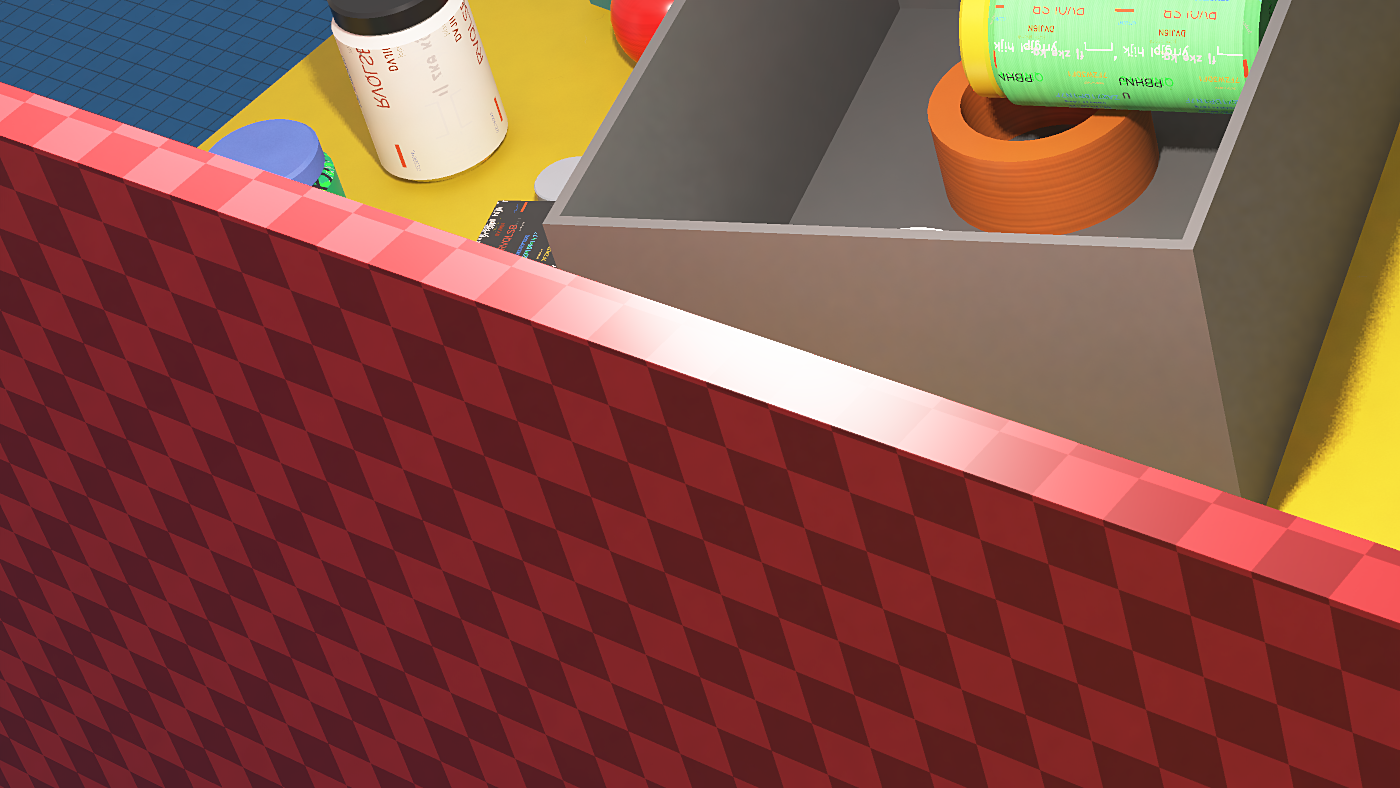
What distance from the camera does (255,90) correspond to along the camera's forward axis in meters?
3.432

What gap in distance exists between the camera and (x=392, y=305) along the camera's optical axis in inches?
39.79

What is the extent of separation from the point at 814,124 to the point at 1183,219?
21.0 centimetres

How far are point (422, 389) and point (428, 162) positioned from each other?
0.932m

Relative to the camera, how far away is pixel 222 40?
351.5 centimetres

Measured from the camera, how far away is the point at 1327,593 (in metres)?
0.818

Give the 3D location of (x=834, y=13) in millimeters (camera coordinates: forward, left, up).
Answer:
(1897, -70, 199)

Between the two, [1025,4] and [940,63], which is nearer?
[1025,4]

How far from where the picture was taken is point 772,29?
5.986 ft

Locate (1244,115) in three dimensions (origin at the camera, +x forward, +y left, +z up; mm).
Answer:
(1555, -233, 119)

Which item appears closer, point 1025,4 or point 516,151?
point 1025,4

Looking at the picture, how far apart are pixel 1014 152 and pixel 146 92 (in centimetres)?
184.0

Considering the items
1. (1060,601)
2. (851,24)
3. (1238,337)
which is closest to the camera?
(1060,601)

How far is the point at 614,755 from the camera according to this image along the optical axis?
110.0 centimetres

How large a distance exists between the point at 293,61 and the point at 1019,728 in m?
2.591

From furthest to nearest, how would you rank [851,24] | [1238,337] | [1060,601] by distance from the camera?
[851,24] > [1238,337] > [1060,601]

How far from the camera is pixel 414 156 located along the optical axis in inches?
76.81

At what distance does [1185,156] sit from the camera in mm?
1821

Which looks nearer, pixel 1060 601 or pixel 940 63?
pixel 1060 601

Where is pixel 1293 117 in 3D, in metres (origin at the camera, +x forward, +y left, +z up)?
(1.625, -0.265, 0.124)

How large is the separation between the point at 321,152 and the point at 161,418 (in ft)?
2.257

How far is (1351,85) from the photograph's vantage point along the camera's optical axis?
1715 millimetres

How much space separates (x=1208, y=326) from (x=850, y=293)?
160mm
